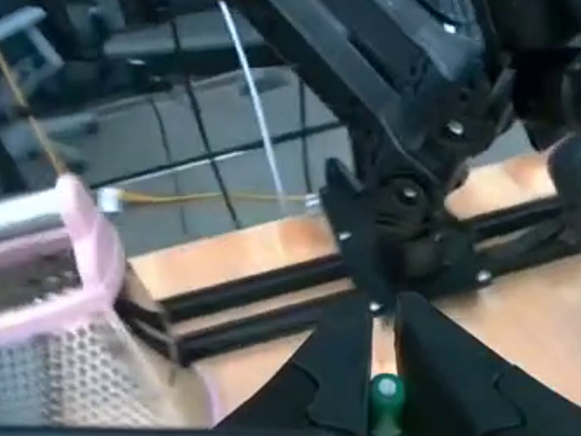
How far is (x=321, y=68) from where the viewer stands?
43.2 centimetres

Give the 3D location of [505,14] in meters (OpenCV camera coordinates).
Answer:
(0.127, -0.120, 0.323)

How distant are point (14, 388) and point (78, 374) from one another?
39 mm

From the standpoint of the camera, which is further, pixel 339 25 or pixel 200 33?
pixel 200 33

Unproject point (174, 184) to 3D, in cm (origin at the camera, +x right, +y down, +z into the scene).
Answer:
(-48.3, -13.8, 239.4)

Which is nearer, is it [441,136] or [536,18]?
[536,18]

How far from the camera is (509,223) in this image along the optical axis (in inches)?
21.97

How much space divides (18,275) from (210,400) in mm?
203

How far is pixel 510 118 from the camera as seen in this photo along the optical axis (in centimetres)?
37.9

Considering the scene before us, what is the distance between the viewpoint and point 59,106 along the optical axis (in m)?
3.046

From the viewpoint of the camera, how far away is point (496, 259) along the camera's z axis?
0.523m

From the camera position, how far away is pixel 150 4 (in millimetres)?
853

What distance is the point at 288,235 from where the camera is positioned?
0.632 m

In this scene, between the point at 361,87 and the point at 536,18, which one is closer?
the point at 536,18

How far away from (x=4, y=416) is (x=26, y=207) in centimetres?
14.9

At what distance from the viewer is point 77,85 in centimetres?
304.0

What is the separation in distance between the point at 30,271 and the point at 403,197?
0.275m

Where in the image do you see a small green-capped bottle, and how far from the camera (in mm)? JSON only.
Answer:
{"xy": [382, 412], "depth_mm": 93}
